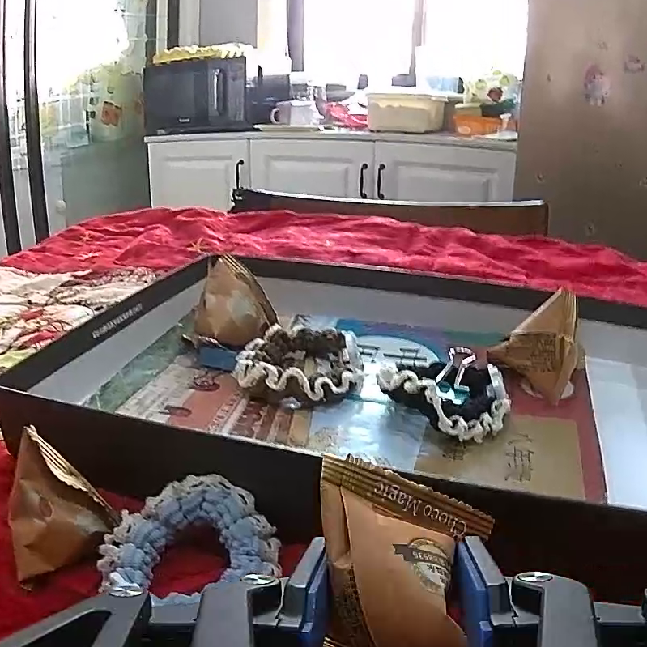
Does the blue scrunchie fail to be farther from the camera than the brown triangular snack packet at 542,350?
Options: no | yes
yes
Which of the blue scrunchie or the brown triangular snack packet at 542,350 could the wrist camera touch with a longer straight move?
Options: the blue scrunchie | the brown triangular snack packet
the brown triangular snack packet
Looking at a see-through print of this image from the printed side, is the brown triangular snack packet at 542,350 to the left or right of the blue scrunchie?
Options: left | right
right
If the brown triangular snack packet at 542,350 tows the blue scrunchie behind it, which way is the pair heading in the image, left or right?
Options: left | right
right
